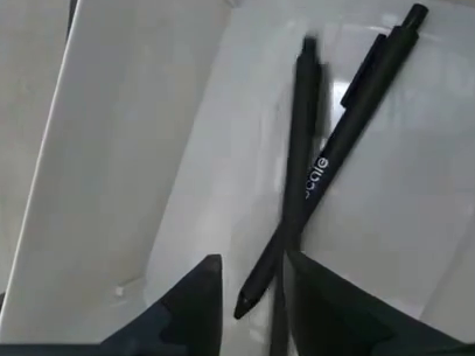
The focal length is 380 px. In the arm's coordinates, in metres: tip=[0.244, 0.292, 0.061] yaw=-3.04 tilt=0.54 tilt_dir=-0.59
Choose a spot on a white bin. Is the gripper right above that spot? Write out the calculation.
White bin: pixel (156, 189)
Where the gripper would land: (298, 246)
Offset right in the picture ≈ -0.067 m
Offset up in the picture ≈ 0.025 m
Picture right, in the arm's axes = (cos(yaw), sin(yaw)) = (cos(-3.04), sin(-3.04)) = (-0.995, -0.101)
Picture up, in the arm's axes = (-sin(yaw), cos(yaw)) = (0.101, -0.995)
Move = offset right × picture right + offset up × picture up = -0.067 × (-0.995, -0.101) + 0.025 × (0.101, -0.995) = (0.069, -0.018) m
Target = tip + move = (0.244, 0.292) + (0.069, -0.018) = (0.313, 0.274) m
Distance to move = √(0.069² + (-0.018)²) = 0.071 m
Lined up (within 0.02 m)? 0.071 ≥ 0.02, so no
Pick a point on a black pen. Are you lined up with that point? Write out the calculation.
Black pen: pixel (377, 78)
Where the gripper would land: (298, 246)
Offset right in the picture ≈ 0.032 m
Offset up in the picture ≈ 0.067 m
Picture right, in the arm's axes = (cos(yaw), sin(yaw)) = (cos(-3.04), sin(-3.04)) = (-0.995, -0.101)
Picture up, in the arm's axes = (-sin(yaw), cos(yaw)) = (0.101, -0.995)
Move = offset right × picture right + offset up × picture up = 0.032 × (-0.995, -0.101) + 0.067 × (0.101, -0.995) = (-0.025, -0.070) m
Target = tip + move = (0.244, 0.292) + (-0.025, -0.070) = (0.219, 0.222) m
Distance to move = √((-0.025)² + (-0.070)²) = 0.074 m
Lined up (within 0.02 m)? 0.074 ≥ 0.02, so no
